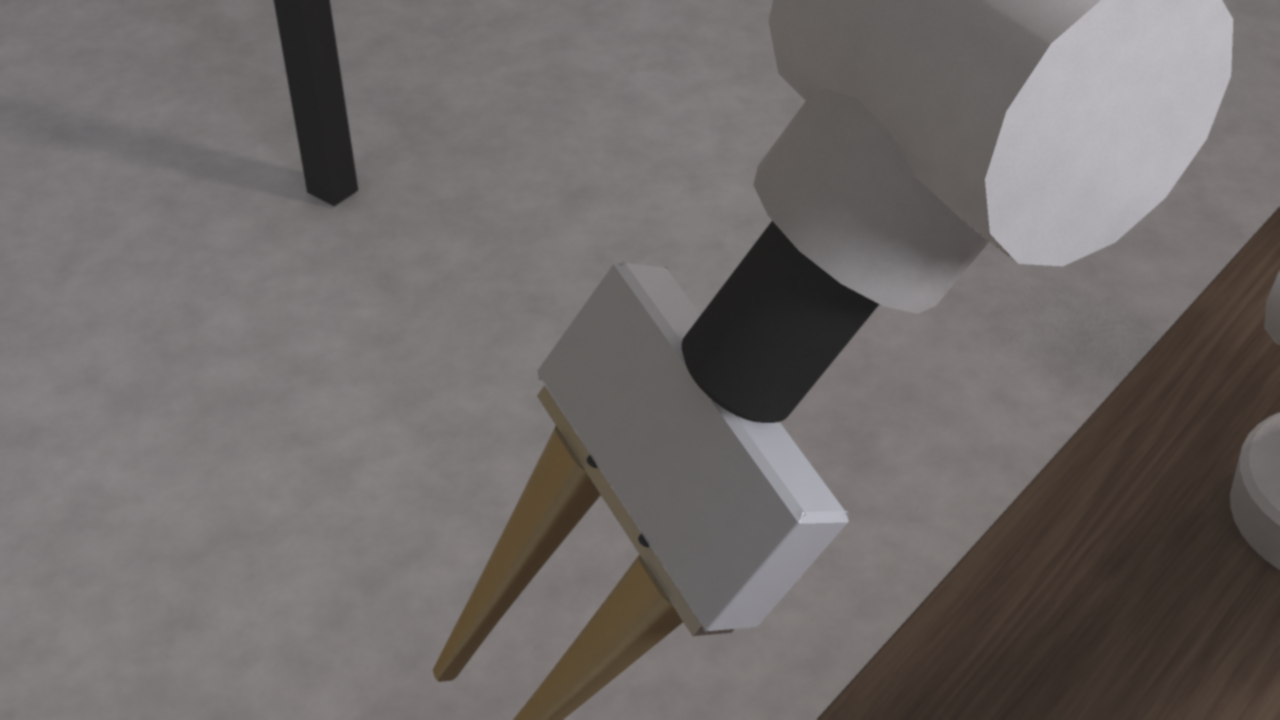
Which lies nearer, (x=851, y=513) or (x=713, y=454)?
(x=713, y=454)

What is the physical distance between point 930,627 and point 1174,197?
1.441 m

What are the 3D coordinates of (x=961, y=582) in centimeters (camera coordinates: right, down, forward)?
(16.5, 11.4, 94.9)

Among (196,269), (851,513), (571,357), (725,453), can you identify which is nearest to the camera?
(725,453)

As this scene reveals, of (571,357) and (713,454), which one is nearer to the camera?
(713,454)

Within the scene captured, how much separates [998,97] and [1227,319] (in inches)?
27.38

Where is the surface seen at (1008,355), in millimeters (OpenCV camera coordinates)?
(403, -5, 2027)

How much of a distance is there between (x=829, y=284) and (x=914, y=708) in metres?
0.412

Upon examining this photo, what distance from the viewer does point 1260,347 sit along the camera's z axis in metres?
1.081

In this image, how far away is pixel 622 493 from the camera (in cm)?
58.7

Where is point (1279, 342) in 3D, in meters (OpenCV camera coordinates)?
(0.316, -0.009, 0.916)

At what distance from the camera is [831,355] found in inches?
21.68

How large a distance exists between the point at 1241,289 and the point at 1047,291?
993 millimetres

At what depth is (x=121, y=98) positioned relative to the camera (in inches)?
96.74

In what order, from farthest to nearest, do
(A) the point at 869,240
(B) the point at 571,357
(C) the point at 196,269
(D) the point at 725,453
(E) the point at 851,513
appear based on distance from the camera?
(C) the point at 196,269 → (E) the point at 851,513 → (B) the point at 571,357 → (D) the point at 725,453 → (A) the point at 869,240

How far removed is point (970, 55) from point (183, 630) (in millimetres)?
1430

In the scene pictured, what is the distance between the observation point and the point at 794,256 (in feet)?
1.747

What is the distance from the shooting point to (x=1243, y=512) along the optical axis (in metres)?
0.959

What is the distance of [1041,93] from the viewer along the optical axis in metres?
0.459

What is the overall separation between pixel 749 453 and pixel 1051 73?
0.502ft

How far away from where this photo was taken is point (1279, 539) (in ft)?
3.071

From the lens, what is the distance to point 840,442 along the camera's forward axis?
193.0 cm
